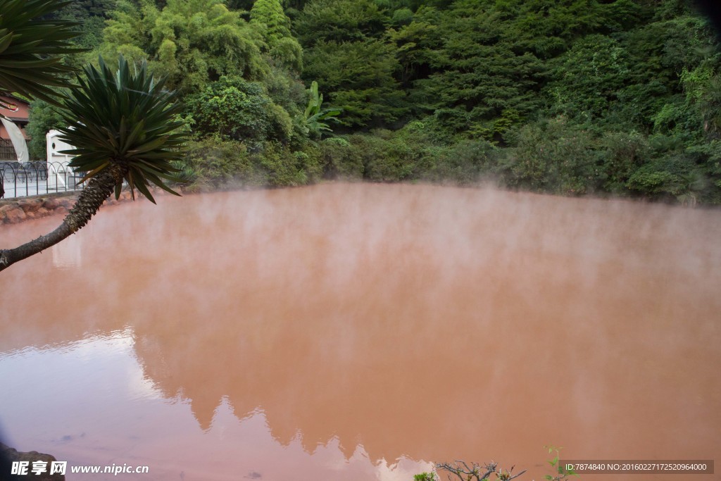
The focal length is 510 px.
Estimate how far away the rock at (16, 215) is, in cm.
761.7
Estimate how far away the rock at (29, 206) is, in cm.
795.3
